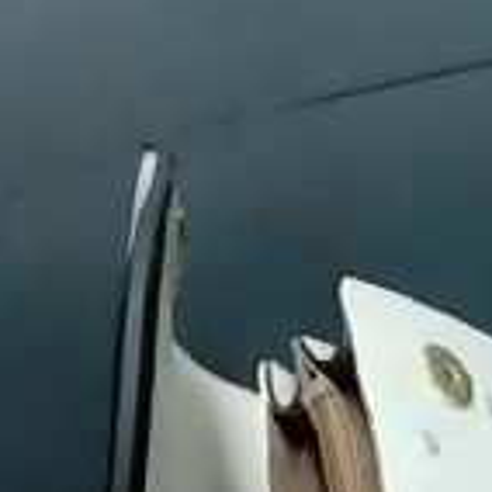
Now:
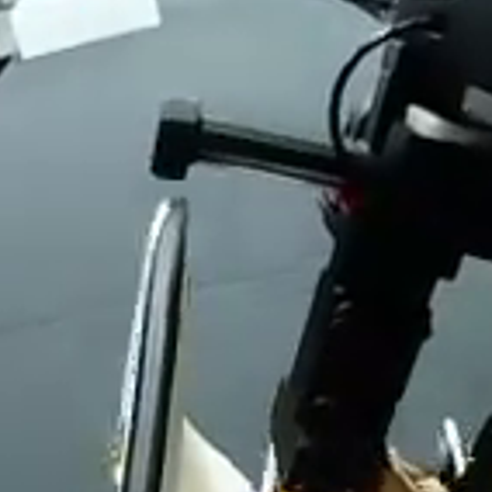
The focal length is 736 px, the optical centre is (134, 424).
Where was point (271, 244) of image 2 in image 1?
[243, 101]
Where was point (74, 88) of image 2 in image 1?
out of view
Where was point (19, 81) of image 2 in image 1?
out of view
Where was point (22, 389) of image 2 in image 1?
out of view
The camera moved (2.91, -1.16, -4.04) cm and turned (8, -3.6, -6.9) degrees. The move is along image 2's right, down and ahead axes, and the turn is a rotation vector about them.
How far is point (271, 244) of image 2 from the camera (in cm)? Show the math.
Same point in image 1: (243, 101)
Lens distortion: too large to triangulate
Depth by eye ≈ 58.1 cm
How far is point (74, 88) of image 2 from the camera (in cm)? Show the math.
Same point in image 1: out of view, so can't triangulate
Depth by eye ≈ 114.6 cm
